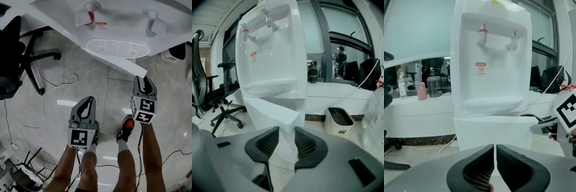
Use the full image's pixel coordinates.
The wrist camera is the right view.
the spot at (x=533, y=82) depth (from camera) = 122.5 cm
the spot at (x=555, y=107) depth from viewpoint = 13.7 cm
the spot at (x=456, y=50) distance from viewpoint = 23.1 cm
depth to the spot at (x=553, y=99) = 79.5 cm
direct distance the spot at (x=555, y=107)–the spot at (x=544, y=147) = 62.1 cm
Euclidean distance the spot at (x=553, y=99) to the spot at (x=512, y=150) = 112.0 cm
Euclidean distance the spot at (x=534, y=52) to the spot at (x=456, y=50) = 135.9 cm
